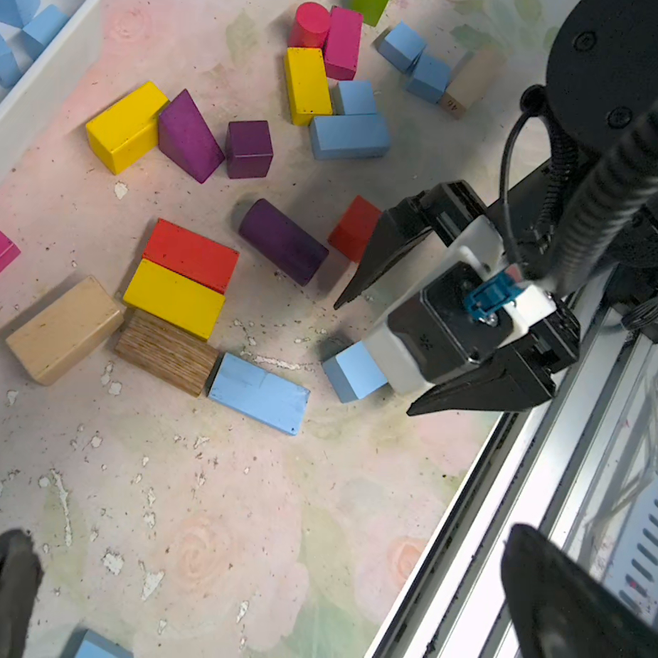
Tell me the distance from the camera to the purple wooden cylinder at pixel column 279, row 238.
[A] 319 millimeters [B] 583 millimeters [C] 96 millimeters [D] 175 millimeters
A
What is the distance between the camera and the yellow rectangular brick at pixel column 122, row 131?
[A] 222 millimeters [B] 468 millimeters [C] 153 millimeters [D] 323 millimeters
D
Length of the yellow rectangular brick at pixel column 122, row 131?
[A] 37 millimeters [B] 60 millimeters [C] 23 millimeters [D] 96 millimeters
B
